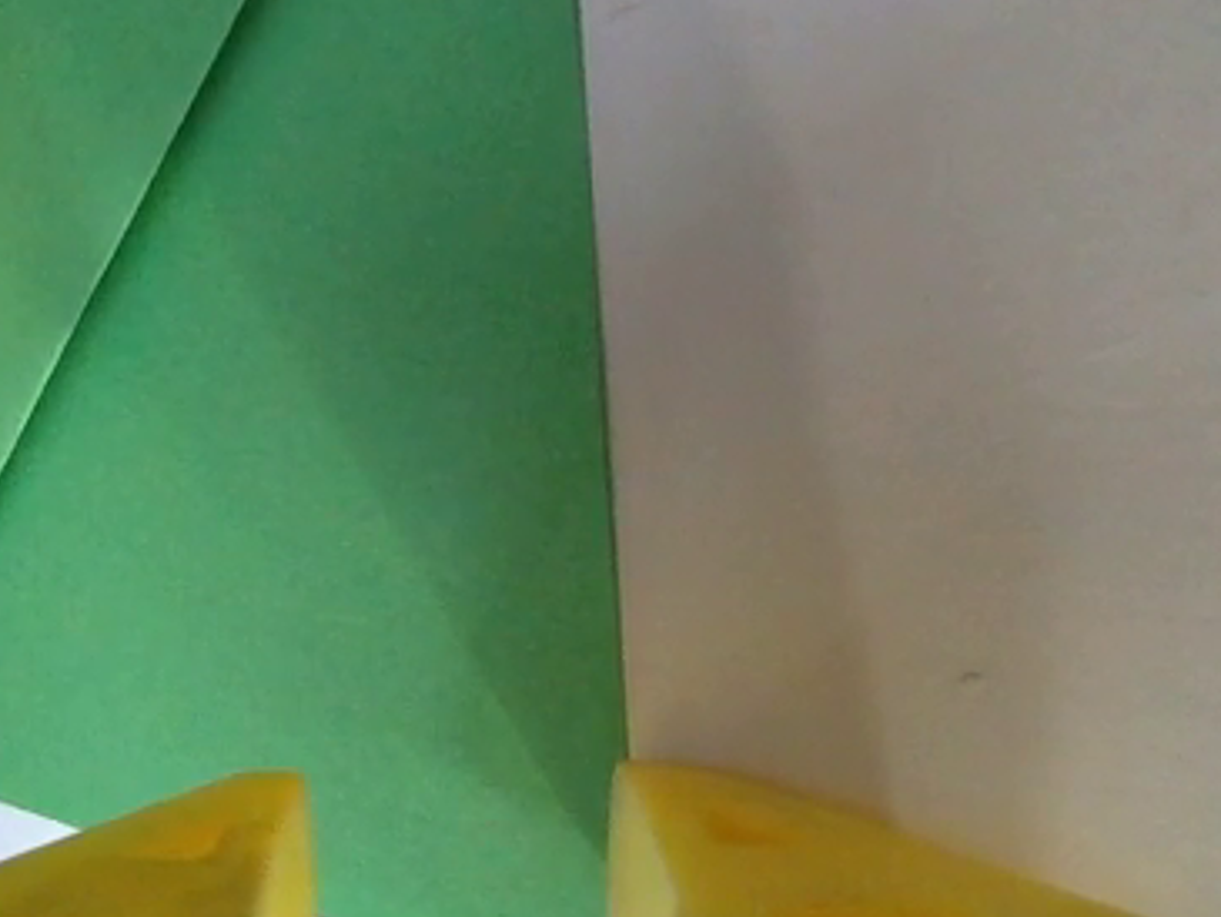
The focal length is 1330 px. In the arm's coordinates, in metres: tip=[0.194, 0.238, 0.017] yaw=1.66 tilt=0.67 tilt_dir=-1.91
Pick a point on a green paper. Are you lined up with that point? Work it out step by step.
Green paper: pixel (182, 235)
Going straight down, the gripper lands at: (516, 795)
Error right in the image ~ -0.029 m
Error up in the image ~ 0.041 m
Image right, in the arm's axes = (cos(yaw), sin(yaw)) = (cos(1.66), sin(1.66)) = (-0.089, 0.996)
Image up, in the arm's axes = (-sin(yaw), cos(yaw)) = (-0.996, -0.089)
Move = error right * image right + error up * image up = -0.029 * (-0.089, 0.996) + 0.041 * (-0.996, -0.089) = (-0.038, -0.033) m
New position = tip + move = (0.194, 0.238) + (-0.038, -0.033) = (0.156, 0.205) m
Distance to move = sqrt((-0.038)**2 + (-0.033)**2) = 0.050 m
Lined up (within 0.02 m)? 0.050 >= 0.02, so no
